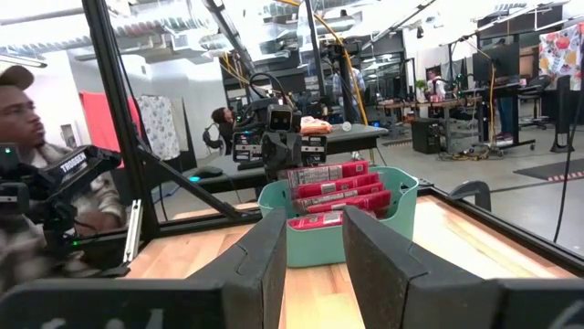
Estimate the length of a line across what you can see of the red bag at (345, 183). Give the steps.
True span ≈ 16.8 cm
Edge pixels: (292, 193), (379, 178)
Apparent span = √((379 − 292)² + (193 − 178)²) = 88 px
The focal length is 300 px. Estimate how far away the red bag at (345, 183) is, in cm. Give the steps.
Depth = focal length × true span / apparent span = 300 × 16.8 / 88 = 57.3 cm
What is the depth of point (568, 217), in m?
2.096
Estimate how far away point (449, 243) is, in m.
0.511
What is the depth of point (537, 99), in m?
4.430
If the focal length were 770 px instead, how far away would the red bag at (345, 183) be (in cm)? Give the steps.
Depth = focal length × true span / apparent span = 770 × 16.8 / 88 = 147.0 cm
